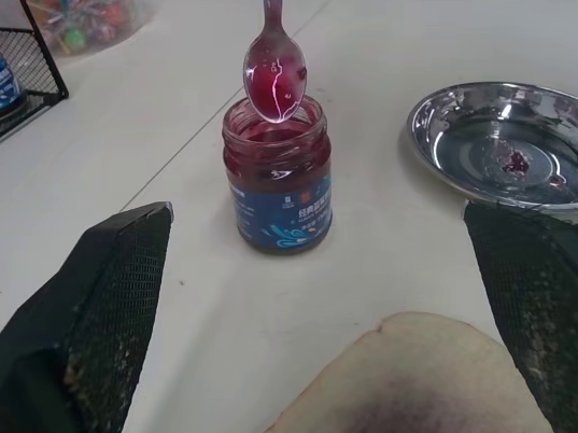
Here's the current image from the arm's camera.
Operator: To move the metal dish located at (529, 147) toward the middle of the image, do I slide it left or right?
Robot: Left.
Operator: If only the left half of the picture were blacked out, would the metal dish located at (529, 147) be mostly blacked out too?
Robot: No.
